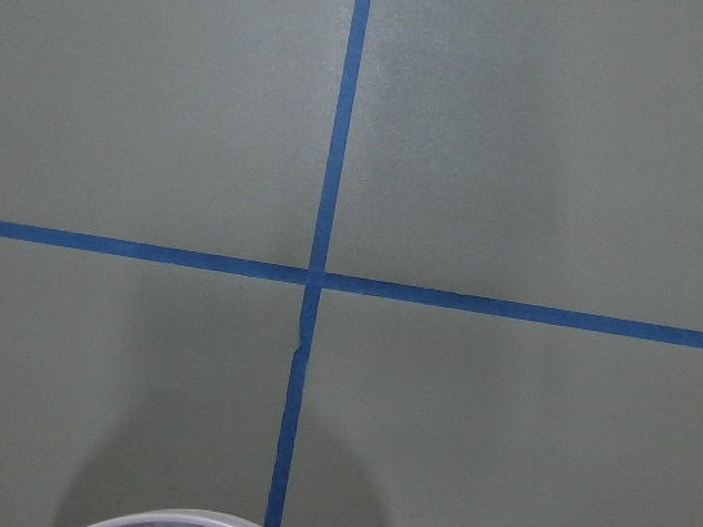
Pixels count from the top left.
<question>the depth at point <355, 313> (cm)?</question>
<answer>about 37.0 cm</answer>
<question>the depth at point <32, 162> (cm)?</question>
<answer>about 38.3 cm</answer>
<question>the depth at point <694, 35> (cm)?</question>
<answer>about 39.7 cm</answer>
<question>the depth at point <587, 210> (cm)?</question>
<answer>about 38.0 cm</answer>
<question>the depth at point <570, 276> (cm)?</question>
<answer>about 37.4 cm</answer>
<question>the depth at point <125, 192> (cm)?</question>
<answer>about 38.0 cm</answer>
